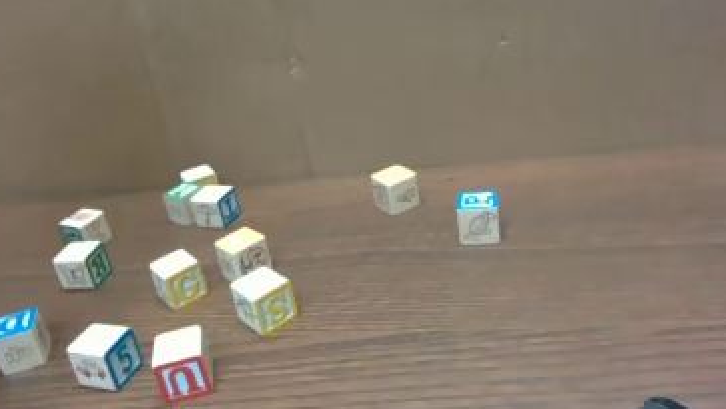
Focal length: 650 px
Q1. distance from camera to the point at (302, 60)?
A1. approximately 23.9 inches

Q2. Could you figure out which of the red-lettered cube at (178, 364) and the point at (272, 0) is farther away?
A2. the point at (272, 0)

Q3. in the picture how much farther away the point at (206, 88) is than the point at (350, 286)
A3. approximately 6.6 inches

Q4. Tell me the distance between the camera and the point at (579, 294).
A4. approximately 16.7 inches

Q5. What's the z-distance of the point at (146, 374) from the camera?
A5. approximately 16.1 inches

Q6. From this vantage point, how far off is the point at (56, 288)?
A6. approximately 20.7 inches

